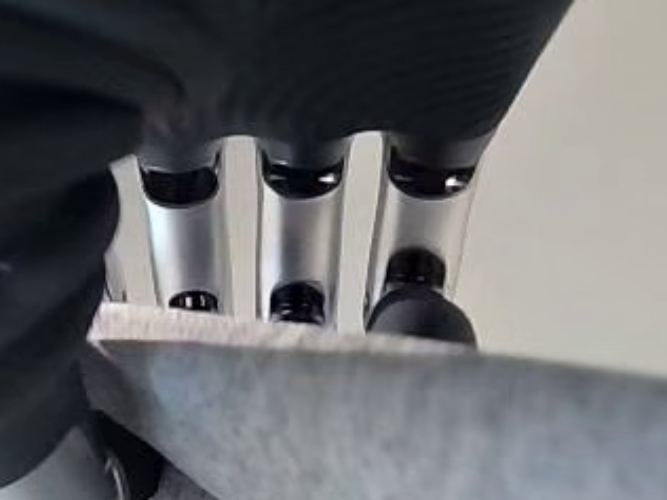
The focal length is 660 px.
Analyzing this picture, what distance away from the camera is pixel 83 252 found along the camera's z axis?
6.9cm

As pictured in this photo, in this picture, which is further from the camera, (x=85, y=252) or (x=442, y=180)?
(x=442, y=180)

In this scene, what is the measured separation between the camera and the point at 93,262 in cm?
7.2

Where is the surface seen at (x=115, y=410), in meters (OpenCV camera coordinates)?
(-0.033, 0.024, 0.095)

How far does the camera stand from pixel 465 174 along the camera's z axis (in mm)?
119

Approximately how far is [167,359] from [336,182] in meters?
0.05

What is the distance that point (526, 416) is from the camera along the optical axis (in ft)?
0.23

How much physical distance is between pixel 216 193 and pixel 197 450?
0.05 metres

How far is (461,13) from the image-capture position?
0.07 m

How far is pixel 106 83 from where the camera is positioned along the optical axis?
0.06 metres

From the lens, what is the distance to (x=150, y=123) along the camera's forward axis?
0.07 metres

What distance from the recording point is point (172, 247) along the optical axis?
12.7 cm

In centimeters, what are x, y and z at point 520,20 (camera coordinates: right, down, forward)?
(1.9, -2.4, 7.7)

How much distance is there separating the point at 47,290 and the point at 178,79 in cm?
2.6

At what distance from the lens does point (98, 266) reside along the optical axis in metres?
0.07

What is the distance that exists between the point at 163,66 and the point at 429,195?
2.46 inches

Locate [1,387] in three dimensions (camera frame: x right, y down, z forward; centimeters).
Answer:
(-3.6, 1.5, 6.9)

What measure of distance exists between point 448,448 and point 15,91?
57 mm
